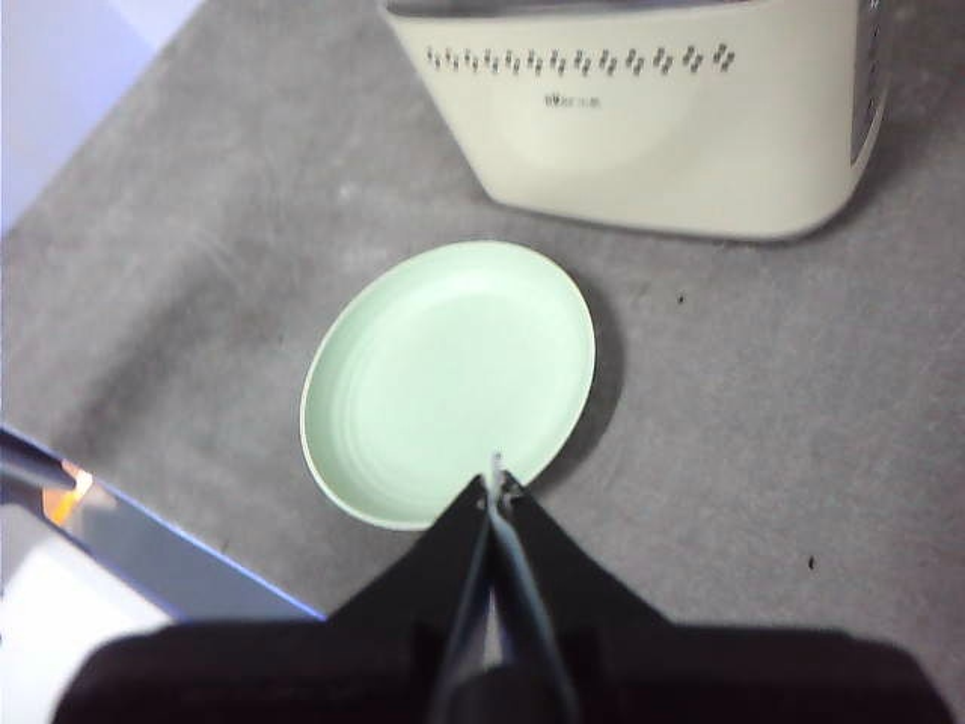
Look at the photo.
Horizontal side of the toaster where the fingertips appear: left
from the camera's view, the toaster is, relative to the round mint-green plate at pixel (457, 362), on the right.
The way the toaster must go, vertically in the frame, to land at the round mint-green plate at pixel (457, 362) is down.
